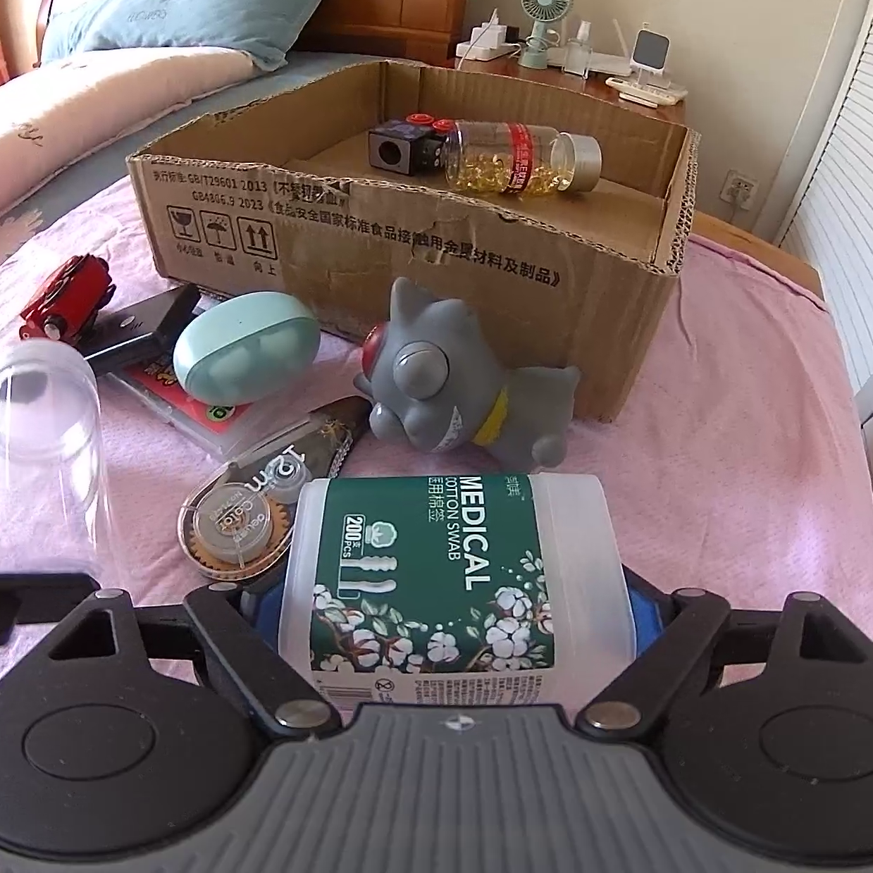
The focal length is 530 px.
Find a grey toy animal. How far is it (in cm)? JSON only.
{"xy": [440, 391], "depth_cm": 15.7}
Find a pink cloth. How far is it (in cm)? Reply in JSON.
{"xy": [733, 470], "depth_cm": 20.5}
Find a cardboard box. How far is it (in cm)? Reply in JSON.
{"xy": [259, 196], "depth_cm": 18.1}
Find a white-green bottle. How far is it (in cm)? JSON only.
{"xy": [498, 597], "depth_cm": 10.7}
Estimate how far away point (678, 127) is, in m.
0.297
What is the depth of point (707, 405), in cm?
22.8
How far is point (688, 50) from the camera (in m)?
0.842
